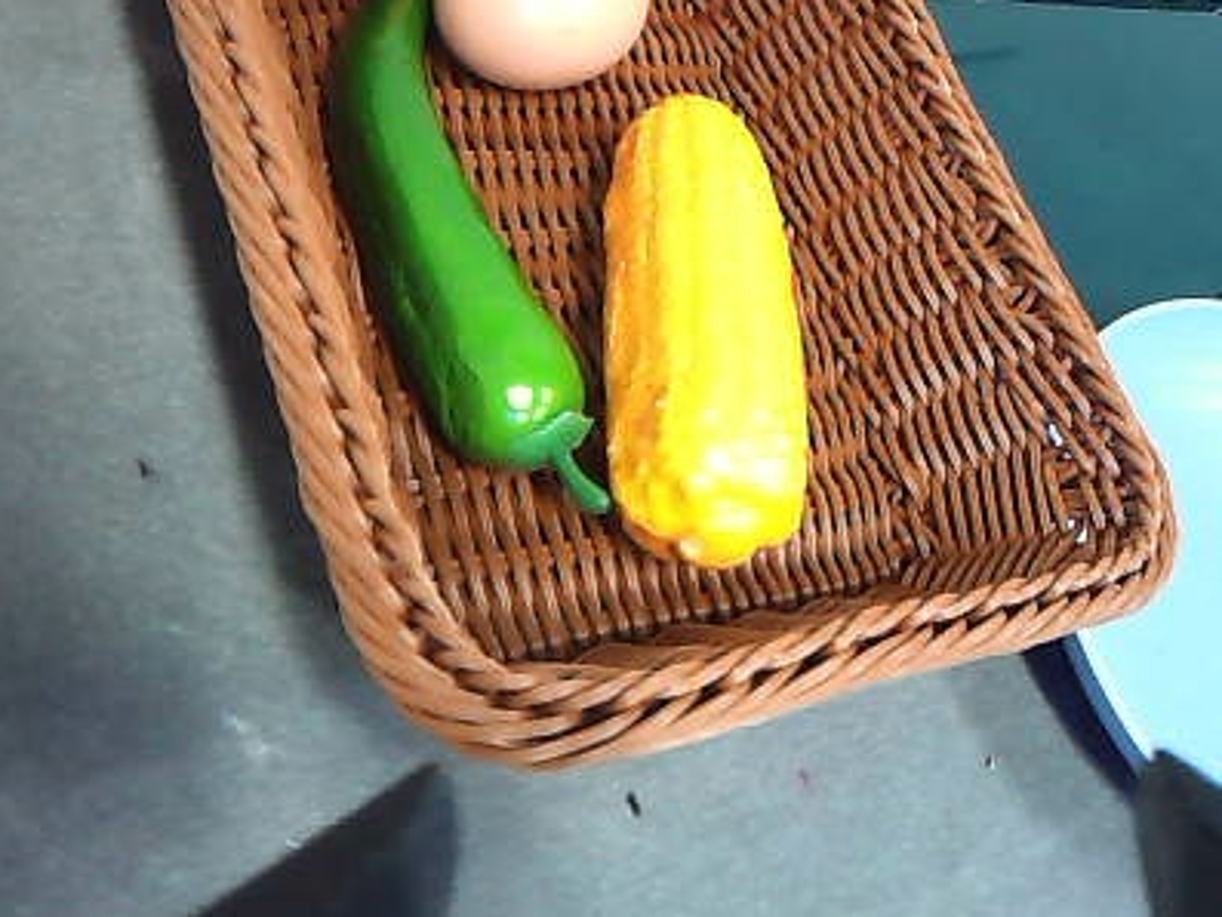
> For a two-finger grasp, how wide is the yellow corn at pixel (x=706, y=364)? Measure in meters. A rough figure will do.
Around 0.04 m
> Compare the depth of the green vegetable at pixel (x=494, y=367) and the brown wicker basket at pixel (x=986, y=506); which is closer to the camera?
The green vegetable
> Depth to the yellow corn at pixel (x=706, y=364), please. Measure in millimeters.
Around 302 mm
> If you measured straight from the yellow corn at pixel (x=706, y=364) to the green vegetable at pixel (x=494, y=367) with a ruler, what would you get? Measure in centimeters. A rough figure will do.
Around 4 cm
